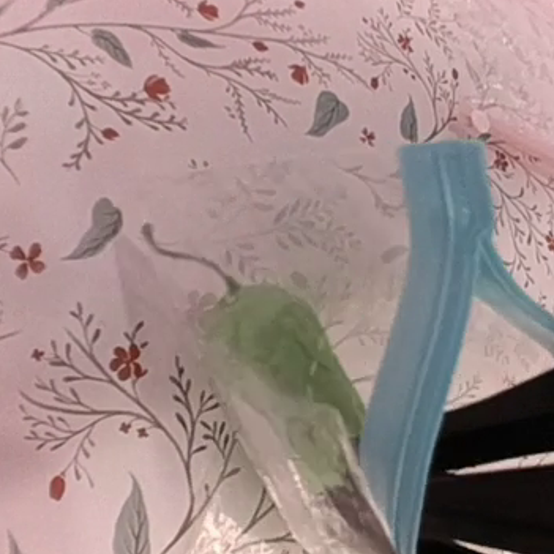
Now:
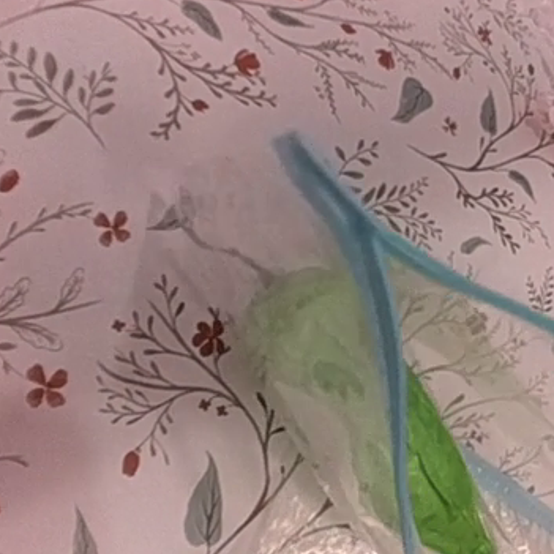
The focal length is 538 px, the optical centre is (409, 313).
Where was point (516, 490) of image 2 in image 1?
hidden
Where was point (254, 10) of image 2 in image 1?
[164, 34]
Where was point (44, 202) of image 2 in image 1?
out of view
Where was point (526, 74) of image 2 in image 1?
[449, 79]
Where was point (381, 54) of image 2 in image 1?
[294, 69]
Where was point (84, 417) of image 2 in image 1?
[10, 445]
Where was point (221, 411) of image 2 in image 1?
[142, 432]
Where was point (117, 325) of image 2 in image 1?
[36, 355]
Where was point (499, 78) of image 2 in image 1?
[420, 85]
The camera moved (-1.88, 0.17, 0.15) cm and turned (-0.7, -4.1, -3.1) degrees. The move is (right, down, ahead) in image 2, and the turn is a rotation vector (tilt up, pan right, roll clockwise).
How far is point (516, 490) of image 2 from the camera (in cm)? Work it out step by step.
Same point in image 1: hidden, so can't triangulate
Depth: about 26.6 cm
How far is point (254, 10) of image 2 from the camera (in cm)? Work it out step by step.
Same point in image 1: (164, 34)
Lens distortion: too large to triangulate
Depth: about 19.7 cm
